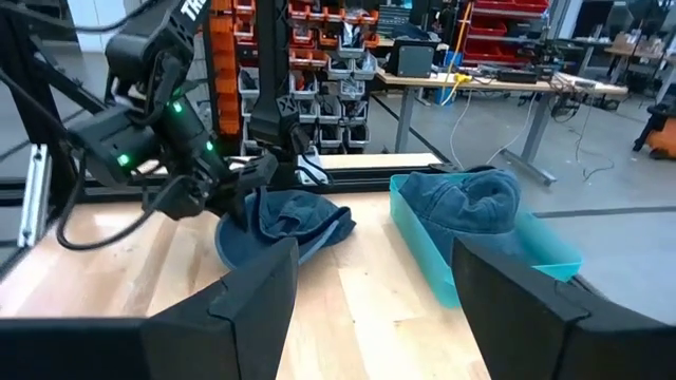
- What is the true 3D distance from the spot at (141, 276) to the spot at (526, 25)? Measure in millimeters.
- About 5279 millimeters
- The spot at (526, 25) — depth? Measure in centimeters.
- About 438.7 centimeters
